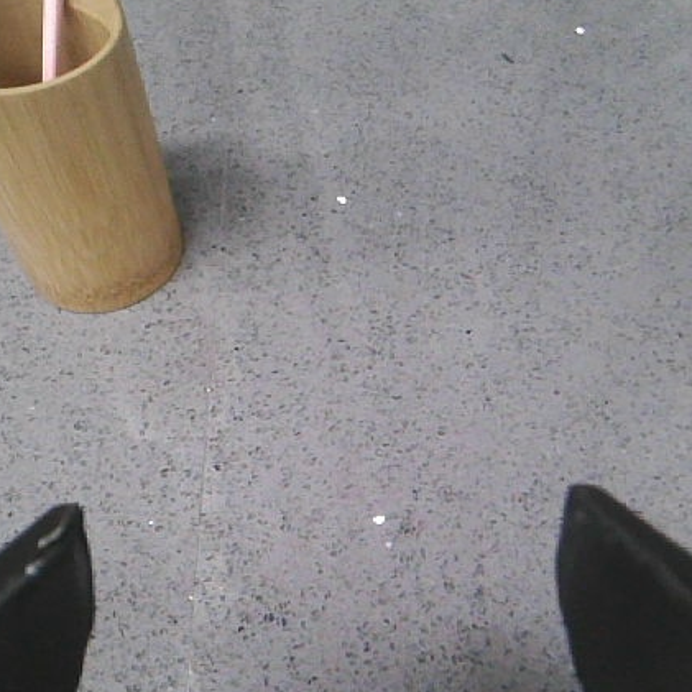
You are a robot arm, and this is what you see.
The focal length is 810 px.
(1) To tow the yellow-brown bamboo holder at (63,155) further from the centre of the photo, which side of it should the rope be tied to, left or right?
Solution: left
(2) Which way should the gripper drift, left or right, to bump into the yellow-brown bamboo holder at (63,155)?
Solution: left
